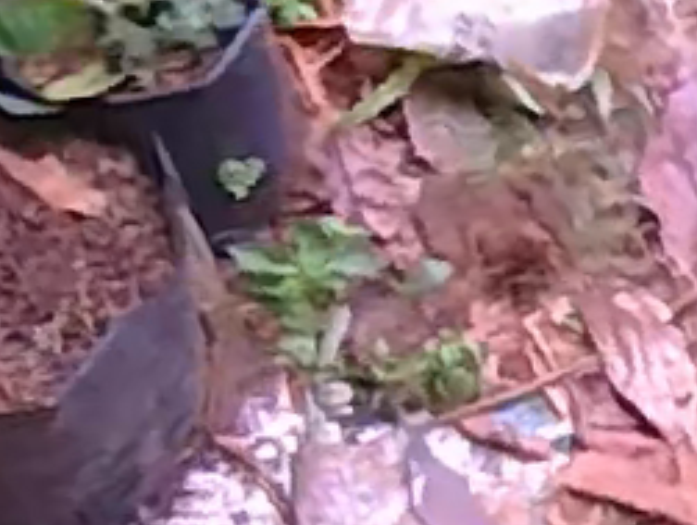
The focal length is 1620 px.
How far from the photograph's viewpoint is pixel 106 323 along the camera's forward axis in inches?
28.51

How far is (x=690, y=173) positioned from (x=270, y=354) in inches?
11.16

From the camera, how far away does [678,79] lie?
1.01 m

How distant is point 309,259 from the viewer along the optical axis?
93.6cm

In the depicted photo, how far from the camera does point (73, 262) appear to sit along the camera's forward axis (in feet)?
2.52

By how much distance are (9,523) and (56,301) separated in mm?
131

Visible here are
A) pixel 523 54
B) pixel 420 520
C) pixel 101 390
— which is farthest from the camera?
pixel 523 54

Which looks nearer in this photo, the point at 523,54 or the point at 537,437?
the point at 537,437

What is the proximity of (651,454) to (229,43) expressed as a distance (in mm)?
323

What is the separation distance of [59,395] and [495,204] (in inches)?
13.93

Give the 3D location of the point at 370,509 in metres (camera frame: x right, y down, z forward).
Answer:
(0.012, 0.129, 0.843)

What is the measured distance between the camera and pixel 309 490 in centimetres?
84.6

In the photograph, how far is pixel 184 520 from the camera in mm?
871

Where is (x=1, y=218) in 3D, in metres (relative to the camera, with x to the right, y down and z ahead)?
(-0.166, -0.021, 0.777)

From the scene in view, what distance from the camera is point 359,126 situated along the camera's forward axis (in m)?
0.99

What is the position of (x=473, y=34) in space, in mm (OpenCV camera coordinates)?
(77, -140, 1001)

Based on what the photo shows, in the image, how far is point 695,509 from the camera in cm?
88.7

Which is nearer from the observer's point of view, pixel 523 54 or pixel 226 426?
pixel 226 426

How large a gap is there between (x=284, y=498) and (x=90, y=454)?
0.435 feet

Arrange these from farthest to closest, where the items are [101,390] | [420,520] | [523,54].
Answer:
[523,54] → [420,520] → [101,390]

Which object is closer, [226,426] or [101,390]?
[101,390]

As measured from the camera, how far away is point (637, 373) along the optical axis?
91.8cm

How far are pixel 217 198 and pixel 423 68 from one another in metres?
0.17
